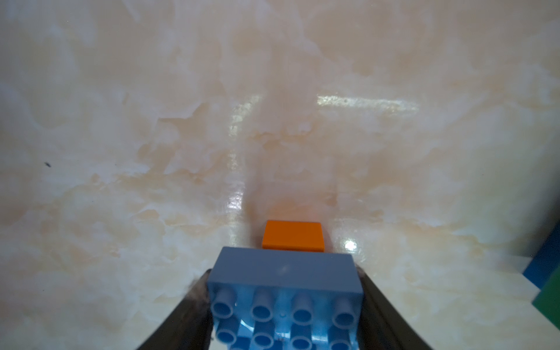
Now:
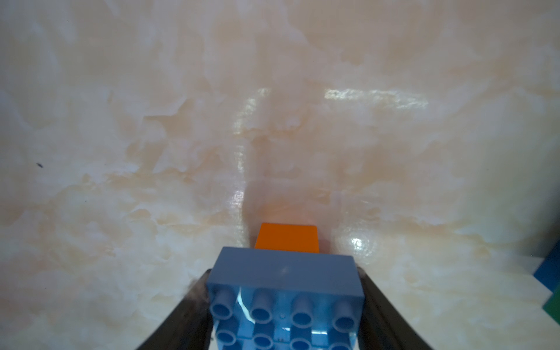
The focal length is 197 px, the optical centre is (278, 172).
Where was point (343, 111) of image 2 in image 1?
[351, 118]
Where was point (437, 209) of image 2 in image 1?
[437, 212]
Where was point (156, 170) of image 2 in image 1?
[167, 171]
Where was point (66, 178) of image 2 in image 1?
[74, 178]
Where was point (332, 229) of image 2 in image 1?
[337, 230]
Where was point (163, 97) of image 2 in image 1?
[179, 100]
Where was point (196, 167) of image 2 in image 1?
[207, 169]
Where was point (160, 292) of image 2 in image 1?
[164, 294]
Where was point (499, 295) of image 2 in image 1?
[492, 293]
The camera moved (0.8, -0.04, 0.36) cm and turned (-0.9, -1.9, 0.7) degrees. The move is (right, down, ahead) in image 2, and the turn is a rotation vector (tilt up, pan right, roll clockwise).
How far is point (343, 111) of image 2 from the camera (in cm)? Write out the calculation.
In image 1: (351, 118)
Lens distortion: small
With the camera's turn undone = (351, 118) rotated by (0.9, 1.9, -0.7) degrees = (358, 113)
Shift in x = 358 - 343 = 15 px
Pixels from centre = 358 - 278 = 80 px
Depth = (focal length · move right - pixels from centre · move ahead) / shift = (197 · 0.8 - 80 · 0.36) / 15 = (157.6 - 28.8) / 15 = 128.8 / 15 = 8.6 cm
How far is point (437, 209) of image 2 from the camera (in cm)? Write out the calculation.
In image 1: (437, 212)
Lens distortion: small
With the camera's turn undone = (437, 212) rotated by (0.9, 1.9, -0.7) degrees = (448, 208)
Shift in x = 448 - 437 = 11 px
Pixels from centre = 448 - 278 = 170 px
Depth = (focal length · move right - pixels from centre · move ahead) / shift = (197 · 0.8 - 170 · 0.36) / 11 = (157.6 - 61.2) / 11 = 96.4 / 11 = 8.8 cm
